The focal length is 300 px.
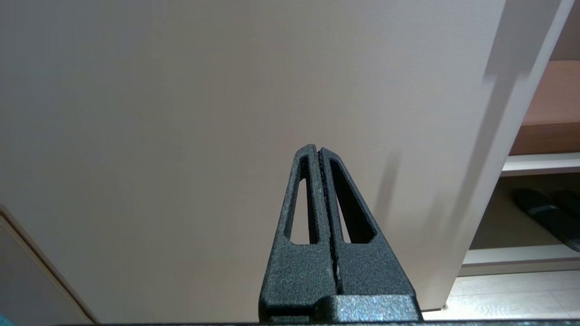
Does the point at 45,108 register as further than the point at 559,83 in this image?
No

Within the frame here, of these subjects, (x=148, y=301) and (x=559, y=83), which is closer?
(x=148, y=301)

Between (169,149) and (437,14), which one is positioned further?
(169,149)

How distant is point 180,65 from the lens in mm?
422

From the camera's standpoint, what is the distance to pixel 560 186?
113.0cm

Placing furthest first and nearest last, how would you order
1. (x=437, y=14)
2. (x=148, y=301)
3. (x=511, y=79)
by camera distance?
(x=148, y=301) > (x=511, y=79) > (x=437, y=14)

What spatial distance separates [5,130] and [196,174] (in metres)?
0.299

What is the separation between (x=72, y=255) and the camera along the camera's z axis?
0.629 metres

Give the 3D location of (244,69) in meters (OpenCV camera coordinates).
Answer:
(-0.068, -0.145, 0.431)

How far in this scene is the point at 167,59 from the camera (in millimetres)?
417

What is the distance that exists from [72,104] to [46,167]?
5.64 inches

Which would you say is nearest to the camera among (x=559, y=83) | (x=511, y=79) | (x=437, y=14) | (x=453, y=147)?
(x=437, y=14)

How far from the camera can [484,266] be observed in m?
0.903

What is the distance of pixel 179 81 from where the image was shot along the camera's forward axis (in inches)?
17.11

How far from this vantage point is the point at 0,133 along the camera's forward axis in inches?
18.28

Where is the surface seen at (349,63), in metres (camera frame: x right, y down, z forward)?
(0.087, -0.155, 0.436)

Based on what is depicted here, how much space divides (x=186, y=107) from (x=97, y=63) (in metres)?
0.133

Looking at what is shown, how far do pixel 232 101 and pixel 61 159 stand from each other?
316mm

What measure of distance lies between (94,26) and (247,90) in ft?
0.712

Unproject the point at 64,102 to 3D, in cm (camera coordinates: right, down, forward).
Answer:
(-34.3, -10.0, 44.2)

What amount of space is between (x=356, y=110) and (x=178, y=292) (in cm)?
60.6

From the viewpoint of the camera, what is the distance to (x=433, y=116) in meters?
0.494

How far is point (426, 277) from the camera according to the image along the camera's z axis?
75.7 centimetres
